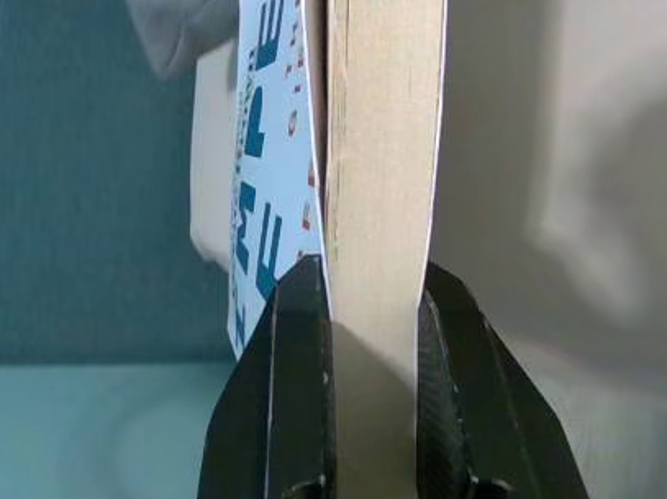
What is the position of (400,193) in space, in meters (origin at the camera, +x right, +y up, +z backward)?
(0.008, 0.007, -0.084)

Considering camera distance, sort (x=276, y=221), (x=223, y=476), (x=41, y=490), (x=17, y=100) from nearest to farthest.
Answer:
(x=223, y=476) < (x=276, y=221) < (x=17, y=100) < (x=41, y=490)

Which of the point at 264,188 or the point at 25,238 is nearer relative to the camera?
the point at 264,188

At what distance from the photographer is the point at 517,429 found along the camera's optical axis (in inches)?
2.89

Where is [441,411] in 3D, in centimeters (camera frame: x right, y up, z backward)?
(1.2, -1.9, -7.9)

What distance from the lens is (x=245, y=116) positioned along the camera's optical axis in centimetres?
21.8

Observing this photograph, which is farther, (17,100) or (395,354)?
(17,100)

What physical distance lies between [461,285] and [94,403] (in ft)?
1.652

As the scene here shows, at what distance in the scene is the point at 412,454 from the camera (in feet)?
0.298

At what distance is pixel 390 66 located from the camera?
3.26 inches

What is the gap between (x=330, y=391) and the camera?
2.97 inches

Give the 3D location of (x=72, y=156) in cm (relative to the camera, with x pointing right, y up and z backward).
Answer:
(-16.4, 5.9, -40.8)

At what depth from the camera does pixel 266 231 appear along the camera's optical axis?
0.168 metres

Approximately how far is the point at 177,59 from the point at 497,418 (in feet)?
0.877

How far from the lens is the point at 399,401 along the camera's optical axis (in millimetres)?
89

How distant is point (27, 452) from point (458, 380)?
1.682 feet

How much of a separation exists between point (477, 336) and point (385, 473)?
0.075ft

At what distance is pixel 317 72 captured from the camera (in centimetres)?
8.4

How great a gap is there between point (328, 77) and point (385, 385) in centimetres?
4.0

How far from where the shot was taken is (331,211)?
85 mm

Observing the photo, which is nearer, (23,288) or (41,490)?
(23,288)

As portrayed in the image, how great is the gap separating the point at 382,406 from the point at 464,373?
16 millimetres

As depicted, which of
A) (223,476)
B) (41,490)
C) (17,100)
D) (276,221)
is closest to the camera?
(223,476)
